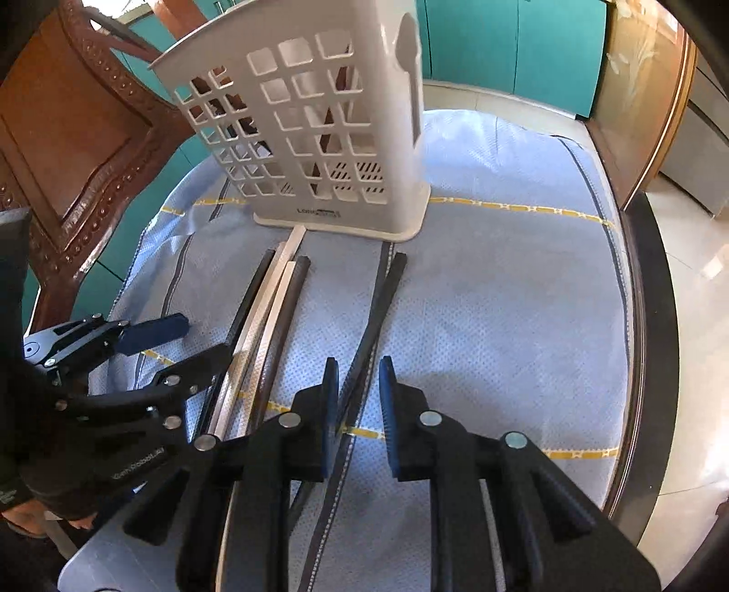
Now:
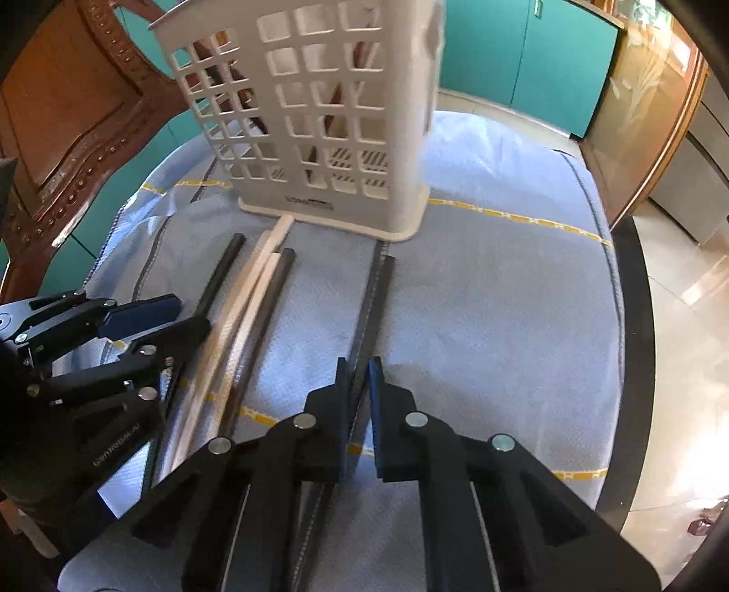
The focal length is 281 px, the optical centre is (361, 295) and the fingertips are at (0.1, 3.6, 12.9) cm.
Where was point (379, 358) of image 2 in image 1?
[390, 357]
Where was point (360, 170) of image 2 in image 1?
[358, 180]
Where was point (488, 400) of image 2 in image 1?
[493, 389]
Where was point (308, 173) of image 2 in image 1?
[313, 187]
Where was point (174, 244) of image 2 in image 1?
[196, 261]
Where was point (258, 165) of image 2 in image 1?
[267, 183]
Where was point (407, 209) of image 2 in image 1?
[407, 210]
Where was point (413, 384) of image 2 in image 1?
[424, 382]
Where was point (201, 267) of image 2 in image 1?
[224, 280]
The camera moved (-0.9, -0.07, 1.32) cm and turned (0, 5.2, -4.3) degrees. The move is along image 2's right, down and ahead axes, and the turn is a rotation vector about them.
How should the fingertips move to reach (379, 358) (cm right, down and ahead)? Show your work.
Same point in image 1: (390, 357)
Lens distortion: small
With the camera's turn undone = (390, 357) rotated by (0, -5.2, 4.3) degrees = (360, 358)
Shift in x = 360 - 379 = -19 px
Pixels from centre = 360 - 361 = -1 px
Depth = (focal length × move right - pixels from centre × move ahead) / shift = (281 × (-0.9) - (-1) × 1.32) / (-19) = (-252.9 - (-1.32)) / (-19) = -251.58 / (-19) = 13.2 cm
Right of the camera = (x - centre x) × depth / focal length = (379 - 361) × 13.2 / 281 = 0.8 cm
Down from the camera = (y - centre y) × depth / focal length = (358 - 295) × 13.2 / 281 = 3.0 cm
From the fingertips = (right, down, depth) - fingertips = (0.8, 3.0, 13.2) - (0.1, 3.6, 12.9) = (0.7, -0.6, 0.3) cm
Is that point where the fingertips would close? maybe
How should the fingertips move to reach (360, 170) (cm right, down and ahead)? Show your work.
Same point in image 1: (358, 180)
Lens distortion: small
With the camera's turn undone = (358, 180) rotated by (0, -5.2, 4.3) degrees = (341, 179)
Shift in x = 341 - 360 = -19 px
Pixels from centre = 341 - 361 = -20 px
Depth = (focal length × move right - pixels from centre × move ahead) / shift = (281 × (-0.9) - (-20) × 1.32) / (-19) = (-252.9 - (-26.4)) / (-19) = -226.5 / (-19) = 11.9 cm
Right of the camera ≈ -0.1 cm
Down from the camera ≈ -5.7 cm
From the fingertips = (right, down, depth) - fingertips = (-0.1, -5.7, 11.9) - (0.1, 3.6, 12.9) = (-0.2, -9.3, -1.0) cm
Is that point where the fingertips would close? no
